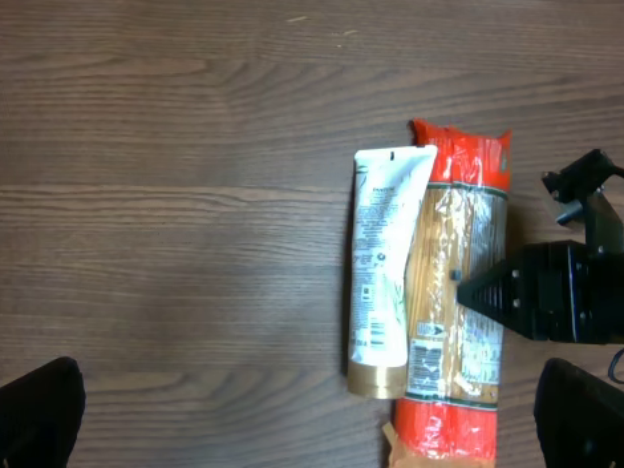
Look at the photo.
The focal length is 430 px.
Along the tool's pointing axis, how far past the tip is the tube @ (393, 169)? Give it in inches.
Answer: 11.3 in
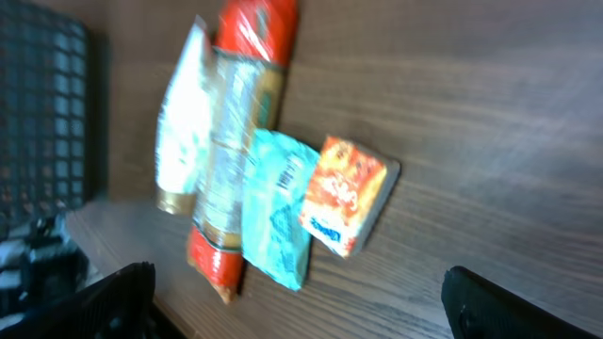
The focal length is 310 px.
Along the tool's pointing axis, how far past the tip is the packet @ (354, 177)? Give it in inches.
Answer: 4.7 in
